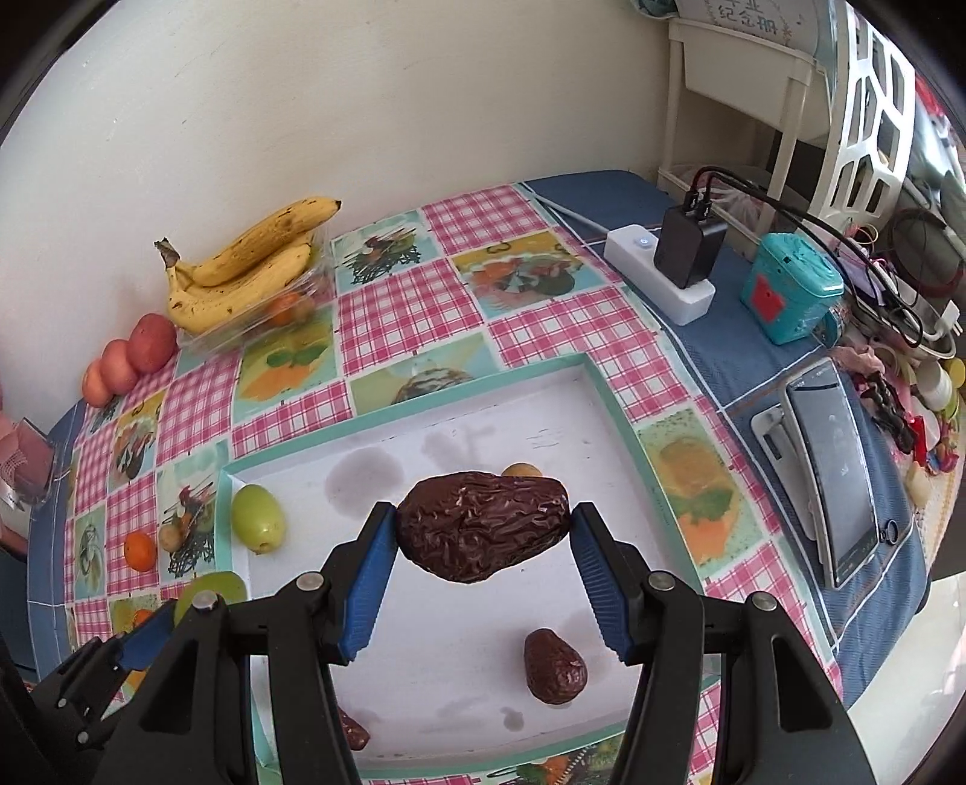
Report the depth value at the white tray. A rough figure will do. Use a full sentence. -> The camera sees the white tray at a depth of 7 inches.
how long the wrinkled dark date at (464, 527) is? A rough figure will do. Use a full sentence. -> Judging from the image, the wrinkled dark date at (464, 527) is about 2 inches long.
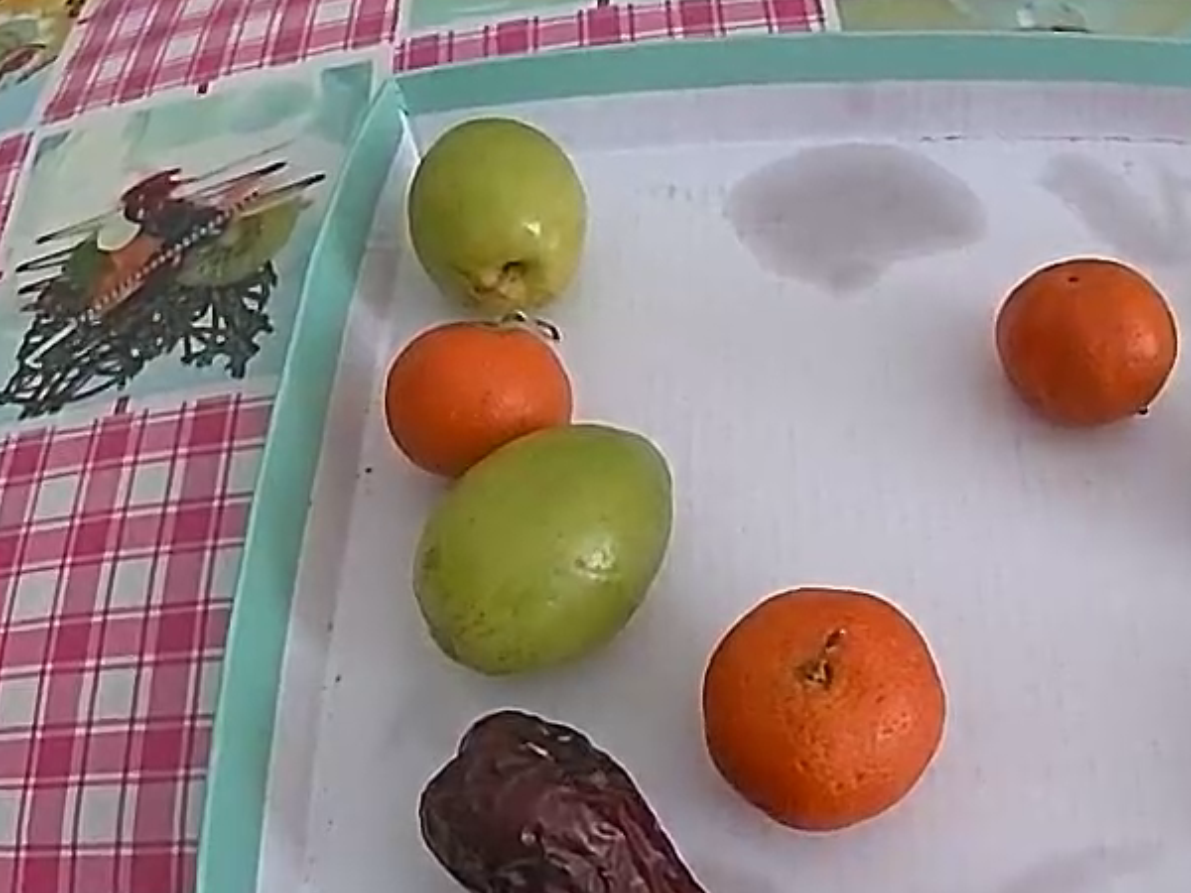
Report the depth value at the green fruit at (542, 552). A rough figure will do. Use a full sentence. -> The camera sees the green fruit at (542, 552) at a depth of 8 inches.
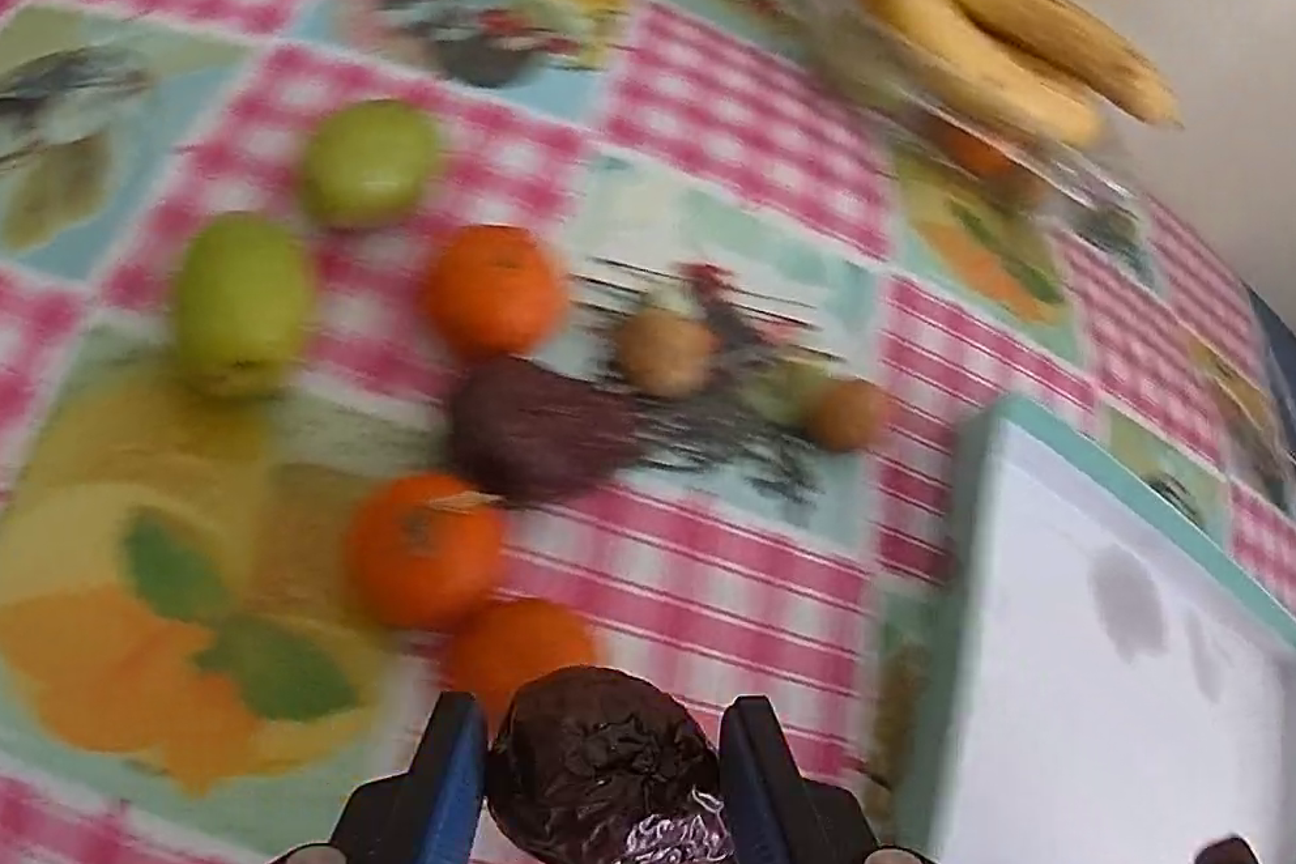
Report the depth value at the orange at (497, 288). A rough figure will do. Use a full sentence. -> The camera sees the orange at (497, 288) at a depth of 8 inches.
